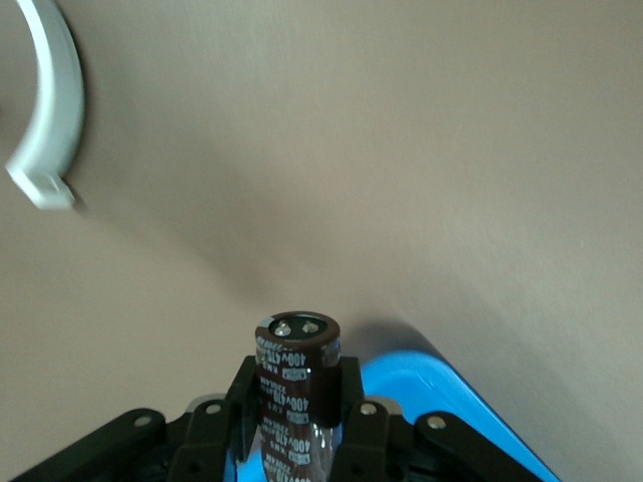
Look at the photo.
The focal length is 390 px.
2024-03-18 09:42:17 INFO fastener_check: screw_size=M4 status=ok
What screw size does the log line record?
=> The log line records a screw size of M4.
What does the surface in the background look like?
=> It is a plain, smooth beige-grey surface with soft shadows on it.
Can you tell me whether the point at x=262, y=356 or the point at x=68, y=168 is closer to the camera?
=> the point at x=262, y=356
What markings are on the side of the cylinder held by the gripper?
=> It has rows of pale printed letters and numbers repeated down its side.
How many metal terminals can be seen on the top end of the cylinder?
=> Two terminals.
